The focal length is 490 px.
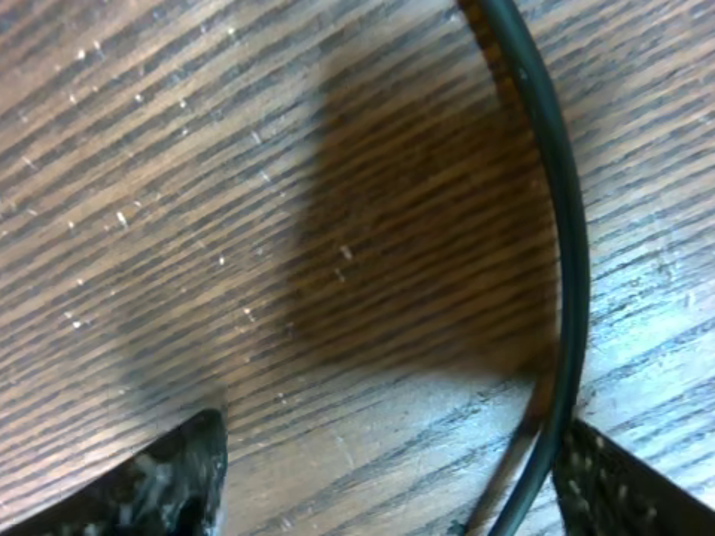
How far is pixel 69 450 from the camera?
0.357 feet

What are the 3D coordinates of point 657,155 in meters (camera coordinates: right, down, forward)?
(0.046, -0.017, 0.071)

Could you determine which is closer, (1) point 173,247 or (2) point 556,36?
(2) point 556,36

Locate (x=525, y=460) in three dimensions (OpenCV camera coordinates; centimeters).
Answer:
(3.4, 3.9, 9.6)

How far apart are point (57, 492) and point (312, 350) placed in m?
0.073

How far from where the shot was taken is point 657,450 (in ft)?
0.300

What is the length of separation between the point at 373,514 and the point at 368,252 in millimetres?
61

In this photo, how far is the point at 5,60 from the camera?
78mm

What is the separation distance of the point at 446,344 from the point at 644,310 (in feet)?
0.116

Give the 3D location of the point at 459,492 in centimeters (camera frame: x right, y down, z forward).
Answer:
(2.2, 4.7, 10.1)

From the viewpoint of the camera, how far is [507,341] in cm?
8.6

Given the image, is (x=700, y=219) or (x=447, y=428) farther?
(x=447, y=428)

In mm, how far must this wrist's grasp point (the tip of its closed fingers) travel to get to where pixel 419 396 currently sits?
11

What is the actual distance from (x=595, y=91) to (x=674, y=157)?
0.016 meters

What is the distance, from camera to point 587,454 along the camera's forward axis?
8.1 centimetres

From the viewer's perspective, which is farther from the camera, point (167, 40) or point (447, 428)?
point (447, 428)

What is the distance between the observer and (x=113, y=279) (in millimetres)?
91

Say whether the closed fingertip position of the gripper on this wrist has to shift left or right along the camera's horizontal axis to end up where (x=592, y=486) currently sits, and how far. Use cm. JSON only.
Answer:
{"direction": "right", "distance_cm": 3.3}

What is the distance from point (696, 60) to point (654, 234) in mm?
26

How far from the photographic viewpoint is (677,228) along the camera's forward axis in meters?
0.074

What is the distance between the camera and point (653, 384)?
0.086m

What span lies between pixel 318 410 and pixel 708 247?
76mm

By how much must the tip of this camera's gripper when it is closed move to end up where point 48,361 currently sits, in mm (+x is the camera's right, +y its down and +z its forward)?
(-68, -15, 5)

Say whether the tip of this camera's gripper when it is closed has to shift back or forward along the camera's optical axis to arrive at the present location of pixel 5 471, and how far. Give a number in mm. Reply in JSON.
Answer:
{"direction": "forward", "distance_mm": 18}

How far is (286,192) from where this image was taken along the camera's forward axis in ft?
0.264
